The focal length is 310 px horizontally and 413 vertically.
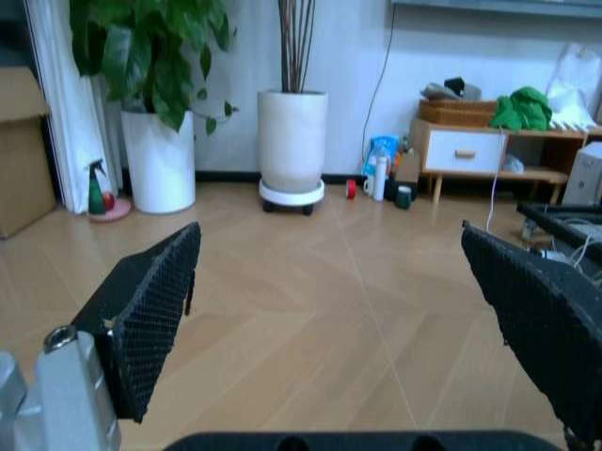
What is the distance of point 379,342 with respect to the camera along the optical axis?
0.989 m

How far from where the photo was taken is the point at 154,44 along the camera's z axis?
4.729 feet

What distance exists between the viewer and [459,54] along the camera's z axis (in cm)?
202.0

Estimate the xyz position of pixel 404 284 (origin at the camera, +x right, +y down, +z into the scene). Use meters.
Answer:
(0.428, 0.174, 1.258)

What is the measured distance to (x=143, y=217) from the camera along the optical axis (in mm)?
1650

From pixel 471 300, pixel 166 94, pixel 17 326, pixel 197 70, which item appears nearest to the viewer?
pixel 17 326

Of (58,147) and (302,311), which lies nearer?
(302,311)

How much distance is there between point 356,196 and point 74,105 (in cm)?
163.8

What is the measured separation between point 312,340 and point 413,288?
0.497 m

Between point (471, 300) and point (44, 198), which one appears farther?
point (44, 198)

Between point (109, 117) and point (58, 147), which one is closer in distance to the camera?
point (58, 147)

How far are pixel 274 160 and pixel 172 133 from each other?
21.45 inches

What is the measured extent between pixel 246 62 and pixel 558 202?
7.080ft

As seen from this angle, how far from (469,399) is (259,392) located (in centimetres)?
57.5

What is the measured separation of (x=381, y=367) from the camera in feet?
2.984

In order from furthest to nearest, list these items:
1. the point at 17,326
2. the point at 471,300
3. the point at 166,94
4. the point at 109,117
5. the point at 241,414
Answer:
the point at 109,117, the point at 166,94, the point at 471,300, the point at 17,326, the point at 241,414

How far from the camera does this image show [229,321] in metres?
1.030

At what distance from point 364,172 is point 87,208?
5.465ft

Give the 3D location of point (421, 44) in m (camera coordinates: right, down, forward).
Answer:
(0.793, -0.901, 1.996)

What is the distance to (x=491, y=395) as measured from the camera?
2.782ft

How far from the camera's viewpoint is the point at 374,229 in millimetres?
1652

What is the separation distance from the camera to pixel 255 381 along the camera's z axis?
845mm

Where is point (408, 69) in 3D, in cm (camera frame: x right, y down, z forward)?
(71.9, -79.5, 203.5)
